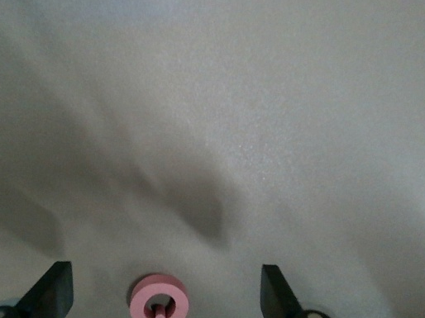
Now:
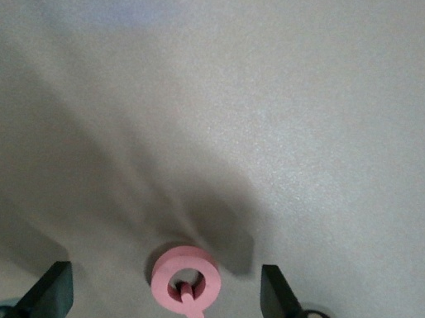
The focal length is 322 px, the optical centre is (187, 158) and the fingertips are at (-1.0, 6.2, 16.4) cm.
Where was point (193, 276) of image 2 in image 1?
[166, 299]
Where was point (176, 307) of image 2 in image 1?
out of view
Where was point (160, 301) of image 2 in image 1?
out of view
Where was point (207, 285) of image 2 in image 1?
[177, 307]
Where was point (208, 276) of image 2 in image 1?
[178, 299]
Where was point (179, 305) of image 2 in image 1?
out of view
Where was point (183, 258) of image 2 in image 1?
[156, 285]
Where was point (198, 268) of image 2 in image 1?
[169, 293]
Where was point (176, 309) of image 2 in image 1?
out of view
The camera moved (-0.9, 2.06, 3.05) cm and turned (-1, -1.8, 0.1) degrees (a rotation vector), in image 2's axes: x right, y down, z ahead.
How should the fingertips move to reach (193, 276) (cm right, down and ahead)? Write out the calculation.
Same point in image 1: (166, 299)
Lens distortion: small
Corrected for the turn = (166, 299) rotated by (1, 1.8, -0.1) degrees = (176, 292)
Disparity in x = 176 - 193 = -17 px
Pixels from centre = 176 - 187 = -11 px
Depth = (focal length * move right - pixels from centre * move ahead) / disparity = (322 * (-0.9) - (-11) * 3.05) / (-17) = (-289.8 - (-33.55)) / (-17) = -256.25 / (-17) = 15.1 cm
Right of the camera = (x - centre x) * depth / focal length = (193 - 187) * 15.1 / 322 = 0.3 cm
Down from the camera = (y - centre y) * depth / focal length = (276 - 158) * 15.1 / 322 = 5.5 cm
Offset = (right, down, depth) - fingertips = (0.3, 5.5, 15.1) - (-1.0, 6.2, 16.4) = (1.3, -0.7, -1.3) cm
If I closed now, would that point be between the fingertips? yes
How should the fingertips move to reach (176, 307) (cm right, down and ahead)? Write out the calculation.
Same point in image 1: out of view, so can't triangulate
Depth by eye ~ 15.1 cm
Right of the camera = (x - centre x) * depth / focal length = (176 - 187) * 15.1 / 322 = -0.5 cm
Down from the camera = (y - centre y) * depth / focal length = (307 - 158) * 15.1 / 322 = 7.0 cm
Offset = (right, down, depth) - fingertips = (-0.5, 7.0, 15.1) - (-1.0, 6.2, 16.4) = (0.5, 0.8, -1.3) cm
If I closed now, would that point be between the fingertips? yes
